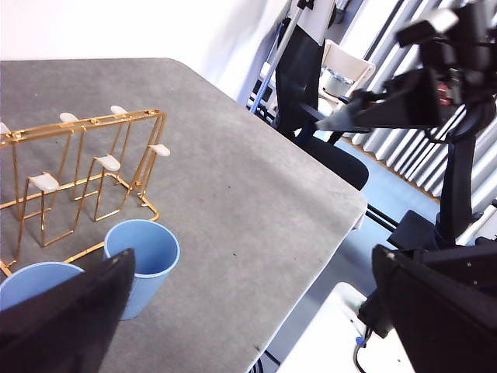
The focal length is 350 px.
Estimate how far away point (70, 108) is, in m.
0.721
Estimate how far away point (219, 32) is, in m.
1.302
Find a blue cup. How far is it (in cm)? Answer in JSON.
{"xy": [154, 245], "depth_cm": 44.6}
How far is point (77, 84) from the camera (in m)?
0.801
